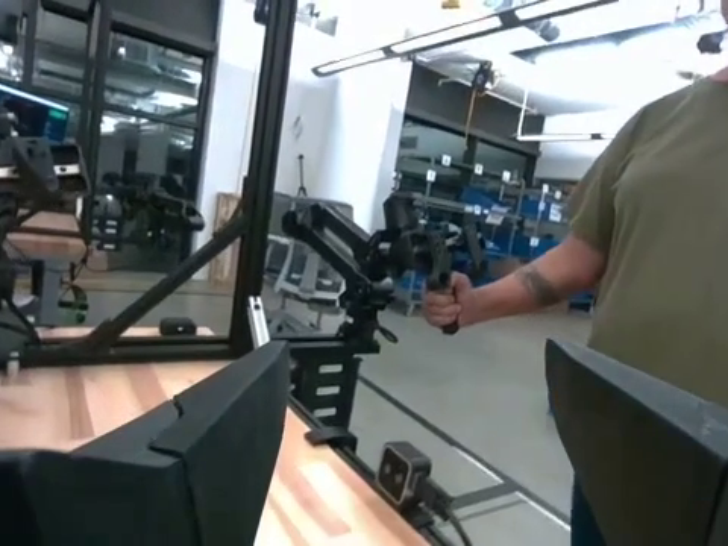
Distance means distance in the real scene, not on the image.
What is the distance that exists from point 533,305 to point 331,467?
41.9cm

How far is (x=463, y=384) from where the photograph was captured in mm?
3315

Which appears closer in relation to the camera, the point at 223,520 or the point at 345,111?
the point at 223,520

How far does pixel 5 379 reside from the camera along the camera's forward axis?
0.62 metres

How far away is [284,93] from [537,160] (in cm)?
486.0

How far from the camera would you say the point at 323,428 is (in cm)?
60.6

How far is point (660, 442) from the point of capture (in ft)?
0.23

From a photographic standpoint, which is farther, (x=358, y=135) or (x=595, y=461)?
(x=358, y=135)

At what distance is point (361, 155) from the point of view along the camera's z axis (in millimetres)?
4570

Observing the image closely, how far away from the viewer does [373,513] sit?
0.46 meters

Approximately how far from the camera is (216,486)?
0.07m

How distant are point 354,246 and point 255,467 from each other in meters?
0.83

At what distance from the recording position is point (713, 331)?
50.9 centimetres

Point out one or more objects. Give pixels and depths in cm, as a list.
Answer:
- person (710, 228): 52.6 cm

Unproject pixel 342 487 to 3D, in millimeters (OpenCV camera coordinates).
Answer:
(-22, 217, 494)

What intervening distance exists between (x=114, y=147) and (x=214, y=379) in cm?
494.2

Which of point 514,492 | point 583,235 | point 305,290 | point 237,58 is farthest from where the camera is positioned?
point 237,58

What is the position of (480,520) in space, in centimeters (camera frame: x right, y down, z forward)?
(44.1, 94.2, 183.3)
